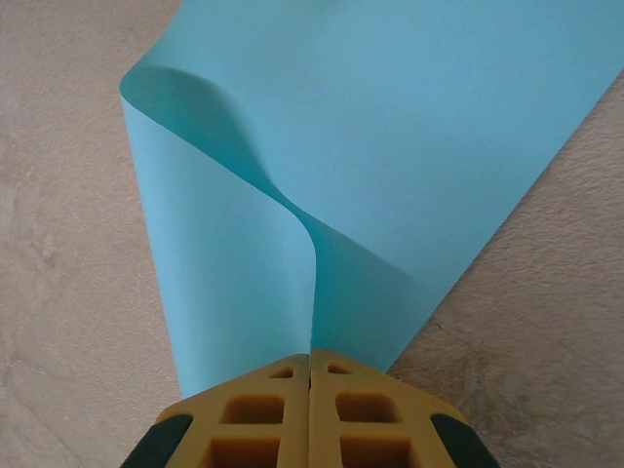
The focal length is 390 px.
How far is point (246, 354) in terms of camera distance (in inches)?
3.97

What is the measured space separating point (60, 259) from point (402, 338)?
0.12 metres

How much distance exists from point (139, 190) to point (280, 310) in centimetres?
5.6

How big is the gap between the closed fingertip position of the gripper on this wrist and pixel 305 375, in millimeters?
16

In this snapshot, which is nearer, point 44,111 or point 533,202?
point 533,202

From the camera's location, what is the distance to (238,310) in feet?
0.33

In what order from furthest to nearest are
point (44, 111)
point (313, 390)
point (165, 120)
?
point (44, 111), point (165, 120), point (313, 390)

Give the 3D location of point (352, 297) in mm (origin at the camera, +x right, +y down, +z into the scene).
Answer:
(10, 15, 90)

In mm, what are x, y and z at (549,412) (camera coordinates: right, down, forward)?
(49, 37, 77)

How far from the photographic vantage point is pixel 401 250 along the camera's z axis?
85 millimetres

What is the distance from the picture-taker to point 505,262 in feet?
0.26

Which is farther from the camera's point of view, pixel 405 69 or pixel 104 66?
pixel 104 66

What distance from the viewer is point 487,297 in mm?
80

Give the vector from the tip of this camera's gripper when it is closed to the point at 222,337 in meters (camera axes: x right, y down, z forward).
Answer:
(-0.024, -0.005, 0.009)

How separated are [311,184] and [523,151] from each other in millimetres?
45

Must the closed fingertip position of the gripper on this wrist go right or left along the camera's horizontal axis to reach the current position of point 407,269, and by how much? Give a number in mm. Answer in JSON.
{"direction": "right", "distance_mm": 21}

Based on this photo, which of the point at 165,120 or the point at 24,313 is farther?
the point at 24,313

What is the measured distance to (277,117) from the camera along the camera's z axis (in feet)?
0.31

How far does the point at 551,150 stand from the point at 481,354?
0.04 m

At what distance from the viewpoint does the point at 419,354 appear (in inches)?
3.40

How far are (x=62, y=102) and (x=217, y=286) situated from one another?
85 millimetres

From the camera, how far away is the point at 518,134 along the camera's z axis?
0.247ft

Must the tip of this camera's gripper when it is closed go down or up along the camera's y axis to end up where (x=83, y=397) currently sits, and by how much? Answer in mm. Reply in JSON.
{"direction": "down", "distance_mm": 23}

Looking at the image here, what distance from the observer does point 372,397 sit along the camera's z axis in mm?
72

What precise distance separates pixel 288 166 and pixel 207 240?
30 millimetres

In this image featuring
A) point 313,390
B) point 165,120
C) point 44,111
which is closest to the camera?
point 313,390

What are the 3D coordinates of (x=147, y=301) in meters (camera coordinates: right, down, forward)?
(-0.050, 0.021, 0.117)
